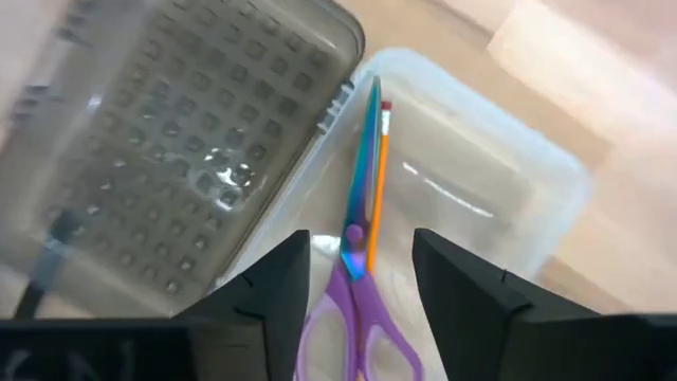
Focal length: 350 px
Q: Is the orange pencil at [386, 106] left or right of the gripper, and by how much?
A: Right: 0.020 m.
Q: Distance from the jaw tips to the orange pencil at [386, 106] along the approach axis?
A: Roughly 0.120 m.
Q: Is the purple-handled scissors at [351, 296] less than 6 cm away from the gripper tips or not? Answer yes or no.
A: No.
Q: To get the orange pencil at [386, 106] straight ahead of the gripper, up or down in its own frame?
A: Up.
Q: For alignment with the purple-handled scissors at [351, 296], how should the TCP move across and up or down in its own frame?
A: Left: 0.002 m, down: 0.076 m.
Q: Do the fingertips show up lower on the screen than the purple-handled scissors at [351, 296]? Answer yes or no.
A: No.
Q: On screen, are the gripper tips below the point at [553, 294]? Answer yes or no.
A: No.
